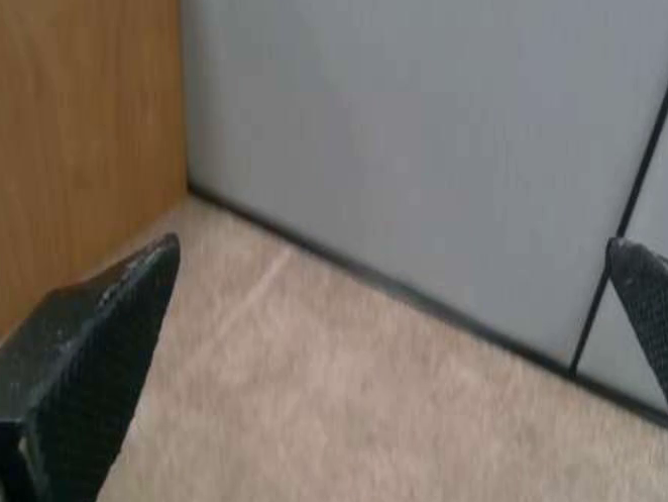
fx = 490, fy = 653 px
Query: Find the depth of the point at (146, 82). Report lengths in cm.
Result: 60.8 cm
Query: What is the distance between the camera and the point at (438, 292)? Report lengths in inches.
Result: 23.8 in
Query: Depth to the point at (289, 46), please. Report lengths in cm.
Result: 56.3 cm
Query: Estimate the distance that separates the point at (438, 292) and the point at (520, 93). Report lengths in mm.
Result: 215 mm
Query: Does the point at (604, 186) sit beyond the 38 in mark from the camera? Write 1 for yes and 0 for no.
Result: 0
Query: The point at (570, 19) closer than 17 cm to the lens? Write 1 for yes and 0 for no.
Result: 0
